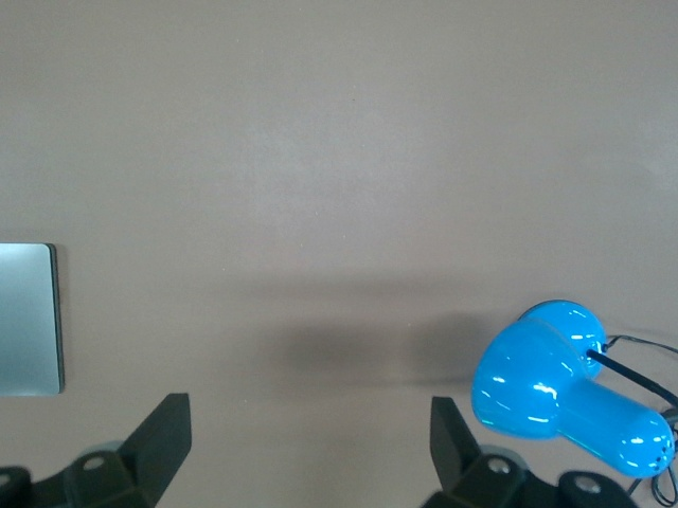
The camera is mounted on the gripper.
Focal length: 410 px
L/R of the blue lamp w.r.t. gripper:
right
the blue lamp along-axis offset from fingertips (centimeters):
16.7
